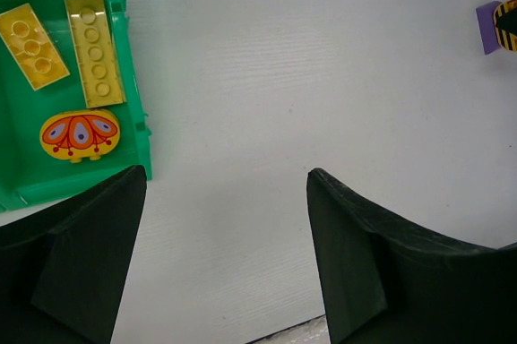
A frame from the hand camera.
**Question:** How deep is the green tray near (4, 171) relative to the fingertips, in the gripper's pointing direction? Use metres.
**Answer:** 0.063 metres.

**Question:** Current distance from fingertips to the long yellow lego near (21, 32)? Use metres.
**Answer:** 0.235 metres.

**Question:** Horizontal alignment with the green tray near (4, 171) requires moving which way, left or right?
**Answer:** Left.

